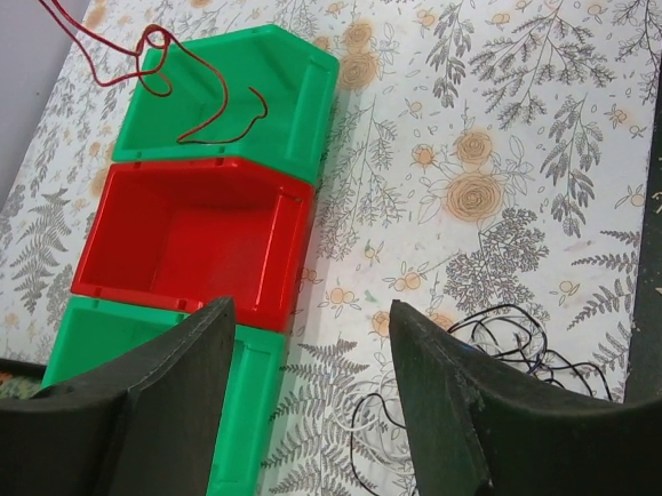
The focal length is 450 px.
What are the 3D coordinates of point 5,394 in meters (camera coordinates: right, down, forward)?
(-0.305, 0.137, 0.401)

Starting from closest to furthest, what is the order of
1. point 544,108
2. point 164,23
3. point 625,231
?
point 625,231 → point 544,108 → point 164,23

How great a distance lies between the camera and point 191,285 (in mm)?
414

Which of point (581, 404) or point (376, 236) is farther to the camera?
point (376, 236)

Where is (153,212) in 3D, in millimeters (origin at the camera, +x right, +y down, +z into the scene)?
(-171, -35, 426)

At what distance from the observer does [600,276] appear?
293 mm

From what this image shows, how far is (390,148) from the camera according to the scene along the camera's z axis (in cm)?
38.1

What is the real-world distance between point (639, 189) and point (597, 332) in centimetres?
10.0

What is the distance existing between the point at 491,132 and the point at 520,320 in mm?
147

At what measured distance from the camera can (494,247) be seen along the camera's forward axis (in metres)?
0.324

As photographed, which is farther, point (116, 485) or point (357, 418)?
point (357, 418)

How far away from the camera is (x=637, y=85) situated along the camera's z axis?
322 mm

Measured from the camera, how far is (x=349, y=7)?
449mm

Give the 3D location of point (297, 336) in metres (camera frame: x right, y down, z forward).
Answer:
(-0.027, 0.071, 0.360)

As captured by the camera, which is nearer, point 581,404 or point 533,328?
point 581,404

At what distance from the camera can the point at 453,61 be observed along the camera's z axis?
0.384m

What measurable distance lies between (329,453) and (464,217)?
20.0 cm

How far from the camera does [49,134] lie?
0.589m

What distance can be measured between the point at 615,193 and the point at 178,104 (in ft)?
1.276

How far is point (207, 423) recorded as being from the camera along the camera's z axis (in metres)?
0.112

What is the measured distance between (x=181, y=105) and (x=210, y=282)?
0.616ft

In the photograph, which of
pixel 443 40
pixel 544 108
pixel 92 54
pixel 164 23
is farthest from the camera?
pixel 92 54

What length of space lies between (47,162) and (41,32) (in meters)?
0.195
